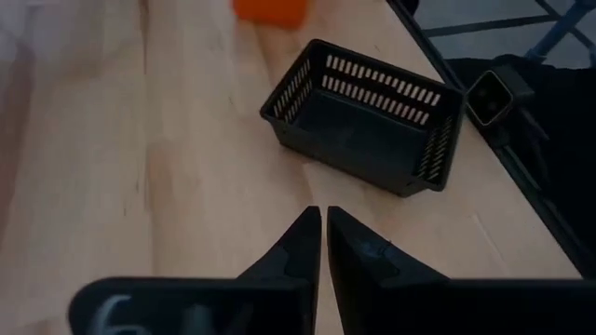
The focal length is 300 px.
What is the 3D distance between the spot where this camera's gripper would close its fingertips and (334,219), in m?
0.02

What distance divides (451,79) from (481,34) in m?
1.76

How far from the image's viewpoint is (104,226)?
248 mm

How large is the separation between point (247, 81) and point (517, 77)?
0.27 m

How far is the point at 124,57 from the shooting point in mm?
349

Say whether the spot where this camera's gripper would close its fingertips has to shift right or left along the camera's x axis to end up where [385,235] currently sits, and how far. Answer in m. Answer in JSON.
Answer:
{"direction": "right", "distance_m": 0.063}

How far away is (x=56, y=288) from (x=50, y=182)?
0.10 metres

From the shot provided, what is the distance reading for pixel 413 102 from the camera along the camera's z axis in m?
0.30

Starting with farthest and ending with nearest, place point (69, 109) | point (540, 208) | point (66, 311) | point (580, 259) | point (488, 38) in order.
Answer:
point (488, 38)
point (69, 109)
point (540, 208)
point (580, 259)
point (66, 311)

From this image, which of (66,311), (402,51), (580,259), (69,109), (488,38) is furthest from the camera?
(488,38)

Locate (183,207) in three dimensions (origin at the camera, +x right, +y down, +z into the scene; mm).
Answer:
(-101, 32, 261)

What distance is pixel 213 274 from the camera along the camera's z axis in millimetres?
234

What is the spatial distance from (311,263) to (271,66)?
12.81 inches

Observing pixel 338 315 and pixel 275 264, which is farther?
pixel 338 315

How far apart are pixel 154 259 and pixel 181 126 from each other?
133mm

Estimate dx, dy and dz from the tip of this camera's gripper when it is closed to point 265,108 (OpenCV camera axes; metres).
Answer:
(-0.039, -0.071, 0.141)

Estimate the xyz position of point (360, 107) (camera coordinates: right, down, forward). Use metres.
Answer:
(0.066, -0.068, 0.326)

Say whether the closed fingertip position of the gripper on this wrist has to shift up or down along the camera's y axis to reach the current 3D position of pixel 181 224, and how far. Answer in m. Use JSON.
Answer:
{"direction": "down", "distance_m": 0.027}

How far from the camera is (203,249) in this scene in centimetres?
24.4

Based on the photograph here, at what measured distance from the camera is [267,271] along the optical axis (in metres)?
0.06

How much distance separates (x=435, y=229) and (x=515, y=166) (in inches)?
4.72

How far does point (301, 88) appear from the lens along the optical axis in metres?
0.31

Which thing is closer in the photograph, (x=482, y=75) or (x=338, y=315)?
(x=338, y=315)

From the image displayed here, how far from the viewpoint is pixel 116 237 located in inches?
9.63

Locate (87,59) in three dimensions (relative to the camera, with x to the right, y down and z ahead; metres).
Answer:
(-0.247, -0.129, 0.345)

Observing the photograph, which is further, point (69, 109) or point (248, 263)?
point (69, 109)

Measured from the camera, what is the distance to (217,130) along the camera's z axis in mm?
304
